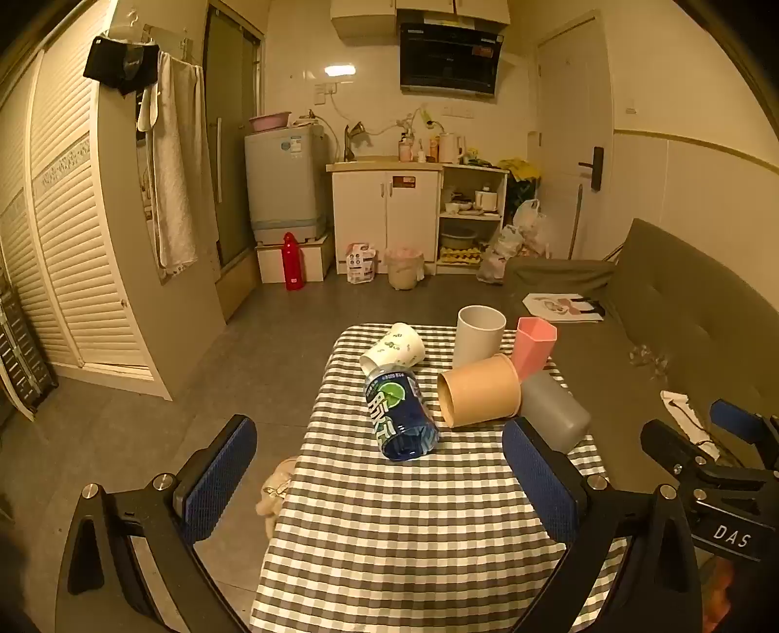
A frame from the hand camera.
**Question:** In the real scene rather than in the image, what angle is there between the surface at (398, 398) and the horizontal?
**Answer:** 4°

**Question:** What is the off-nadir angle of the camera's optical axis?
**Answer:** 61°

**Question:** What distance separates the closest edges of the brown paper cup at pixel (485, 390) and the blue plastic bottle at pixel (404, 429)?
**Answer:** 3.1 cm

